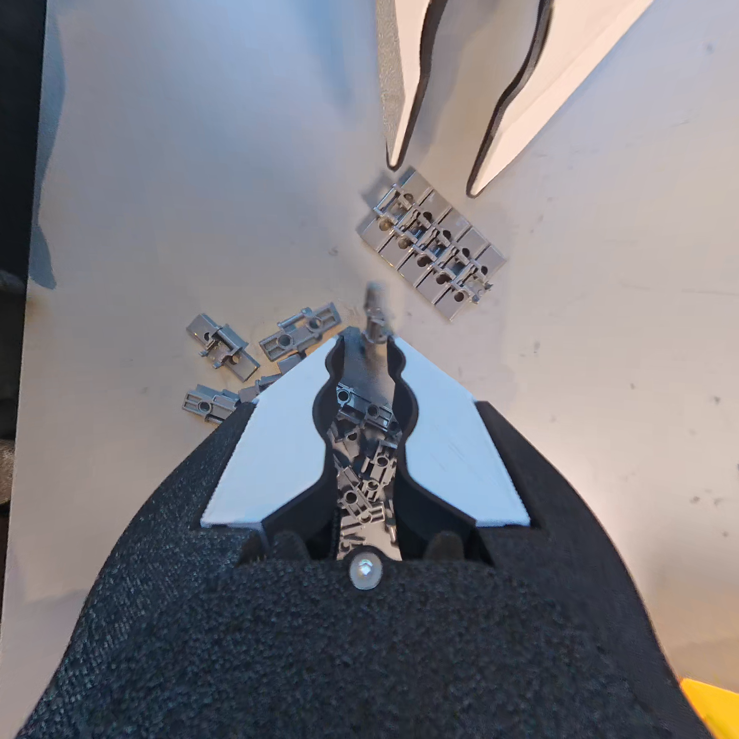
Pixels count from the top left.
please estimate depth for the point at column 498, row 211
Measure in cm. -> Depth: 14.6 cm.
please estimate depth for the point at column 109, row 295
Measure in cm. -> Depth: 15.4 cm.
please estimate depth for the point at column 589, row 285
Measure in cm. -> Depth: 15.0 cm.
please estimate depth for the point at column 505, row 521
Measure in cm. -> Depth: 6.3 cm.
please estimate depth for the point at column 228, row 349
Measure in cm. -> Depth: 15.4 cm.
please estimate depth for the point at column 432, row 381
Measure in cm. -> Depth: 10.4 cm.
